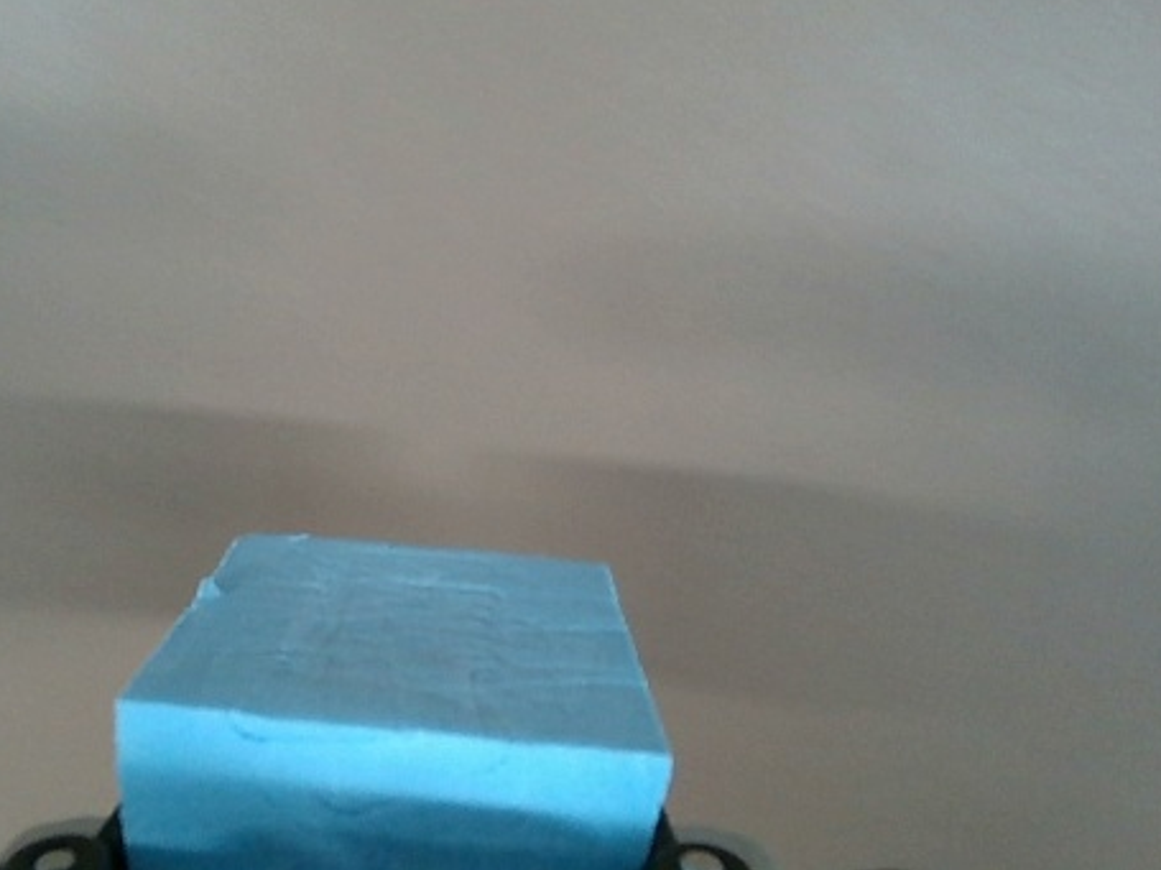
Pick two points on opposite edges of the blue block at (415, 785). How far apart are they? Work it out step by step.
Physical size ≈ 6.4 cm
Endpoints: (121, 785), (667, 785)
Size in the image = 667 - 121 = 546 px
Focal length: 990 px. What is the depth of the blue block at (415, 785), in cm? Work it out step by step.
Distance = focal length × physical size / size in the image = 990 × 6.4 / 546 = 11.6 cm
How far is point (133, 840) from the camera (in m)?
0.119
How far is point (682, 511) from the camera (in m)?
0.260
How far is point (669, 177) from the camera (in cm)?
23.8
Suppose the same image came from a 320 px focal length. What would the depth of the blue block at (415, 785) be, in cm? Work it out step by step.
Distance = focal length × physical size / size in the image = 320 × 6.4 / 546 = 3.8 cm
